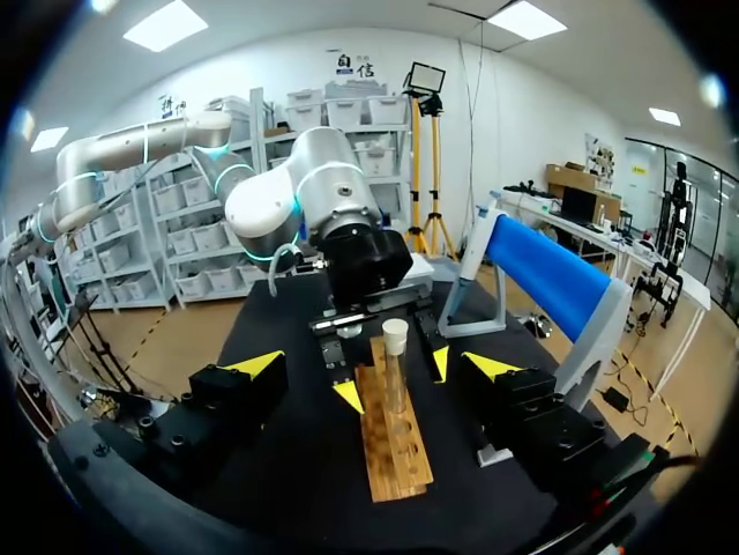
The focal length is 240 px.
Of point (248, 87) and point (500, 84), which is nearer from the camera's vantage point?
point (248, 87)

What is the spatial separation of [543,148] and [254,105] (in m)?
3.311

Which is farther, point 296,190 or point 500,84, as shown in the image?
point 500,84

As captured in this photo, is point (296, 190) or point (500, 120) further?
point (500, 120)

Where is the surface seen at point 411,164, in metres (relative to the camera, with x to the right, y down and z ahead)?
(0.285, -0.788, 1.703)

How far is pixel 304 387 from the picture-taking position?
1.246 ft

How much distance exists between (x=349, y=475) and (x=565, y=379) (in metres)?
0.280

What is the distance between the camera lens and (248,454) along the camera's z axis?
0.811ft

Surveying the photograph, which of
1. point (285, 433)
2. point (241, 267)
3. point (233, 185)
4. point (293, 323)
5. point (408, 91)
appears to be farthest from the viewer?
point (241, 267)

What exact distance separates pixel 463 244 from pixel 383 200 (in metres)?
1.098

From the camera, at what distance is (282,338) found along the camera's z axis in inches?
19.79

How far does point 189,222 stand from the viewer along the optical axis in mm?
2012

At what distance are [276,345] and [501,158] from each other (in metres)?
2.936

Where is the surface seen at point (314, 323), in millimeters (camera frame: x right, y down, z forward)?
(-58, 52, 229)

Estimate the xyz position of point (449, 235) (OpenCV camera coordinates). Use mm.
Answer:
(857, -388, 2644)

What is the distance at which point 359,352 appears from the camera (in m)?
0.463

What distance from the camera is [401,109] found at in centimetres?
156.4

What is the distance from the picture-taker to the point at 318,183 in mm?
277

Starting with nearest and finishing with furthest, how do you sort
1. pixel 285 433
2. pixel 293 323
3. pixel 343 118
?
pixel 285 433 → pixel 293 323 → pixel 343 118

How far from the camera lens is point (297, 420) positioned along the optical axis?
12.51 inches

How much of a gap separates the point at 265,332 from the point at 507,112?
3158 millimetres

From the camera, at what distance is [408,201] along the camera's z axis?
2292 millimetres

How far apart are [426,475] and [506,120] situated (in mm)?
3180
